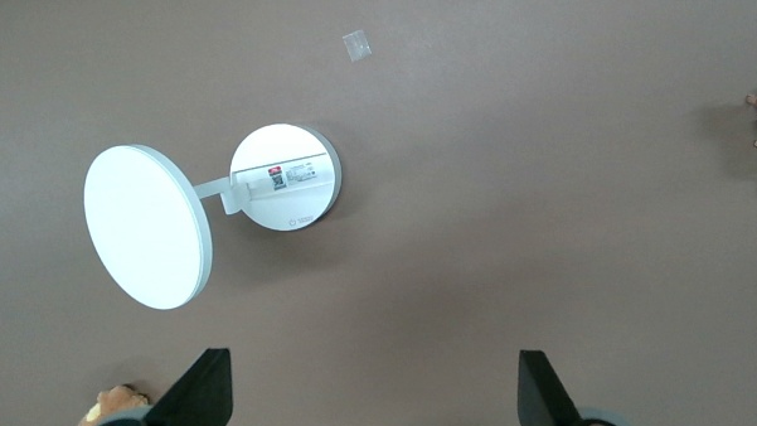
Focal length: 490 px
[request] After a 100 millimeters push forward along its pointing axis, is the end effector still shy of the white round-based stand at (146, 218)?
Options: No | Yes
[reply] Yes
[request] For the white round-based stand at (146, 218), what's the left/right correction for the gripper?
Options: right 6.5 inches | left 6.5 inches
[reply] left 6.5 inches
